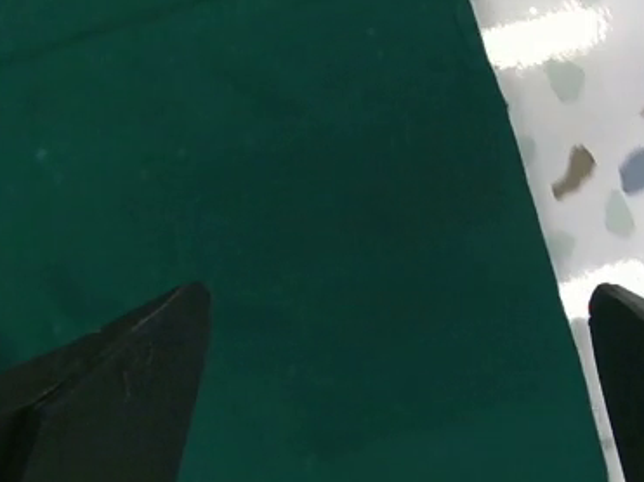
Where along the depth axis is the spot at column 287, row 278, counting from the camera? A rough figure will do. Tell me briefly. 9 inches.
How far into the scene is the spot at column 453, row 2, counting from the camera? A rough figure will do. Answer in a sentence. The camera is 8 inches from the spot at column 453, row 2.
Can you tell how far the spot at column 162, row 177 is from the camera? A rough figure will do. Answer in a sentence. The depth is 9 inches.
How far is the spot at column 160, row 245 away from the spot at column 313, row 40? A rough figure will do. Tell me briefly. Just about 3 inches.
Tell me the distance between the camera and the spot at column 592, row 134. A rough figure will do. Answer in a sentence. The spot at column 592, row 134 sits about 9 inches away.
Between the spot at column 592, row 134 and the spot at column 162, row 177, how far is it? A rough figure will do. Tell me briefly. approx 6 inches
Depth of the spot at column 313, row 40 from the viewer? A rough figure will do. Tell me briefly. 9 inches, roughly.
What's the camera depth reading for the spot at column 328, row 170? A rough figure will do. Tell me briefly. 9 inches, roughly.
